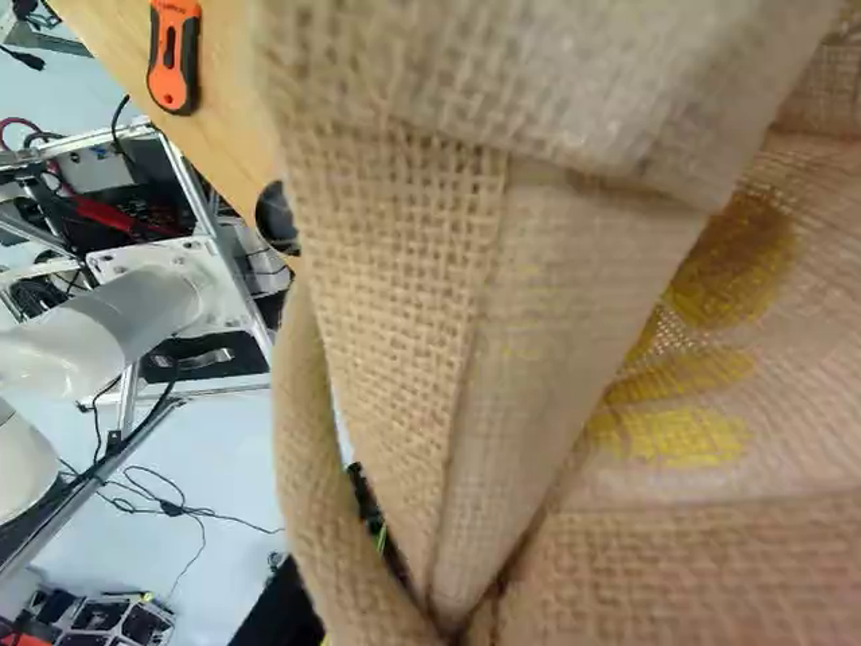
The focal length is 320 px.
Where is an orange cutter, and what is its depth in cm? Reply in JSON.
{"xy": [175, 55], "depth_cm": 30.7}
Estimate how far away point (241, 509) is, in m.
1.867
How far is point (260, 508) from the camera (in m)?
1.863
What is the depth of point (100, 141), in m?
0.532
